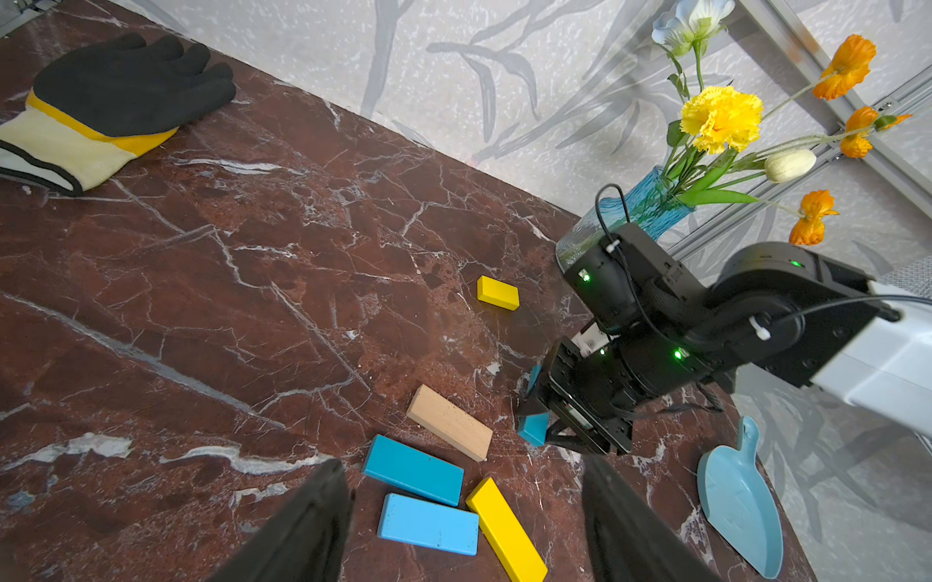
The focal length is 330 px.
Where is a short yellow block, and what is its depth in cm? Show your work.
Location: (498, 292)
Opposite edges: (476, 286), (519, 300)
Apparent size = √((519 - 476)² + (300 - 286)²) = 45 px
Real size ≈ 6.6 cm
Depth = focal length · real size / apparent size = 330 · 6.6 / 45 = 48.4 cm
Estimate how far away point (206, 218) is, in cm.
32.6
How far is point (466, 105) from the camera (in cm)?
55.0
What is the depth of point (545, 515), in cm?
34.5
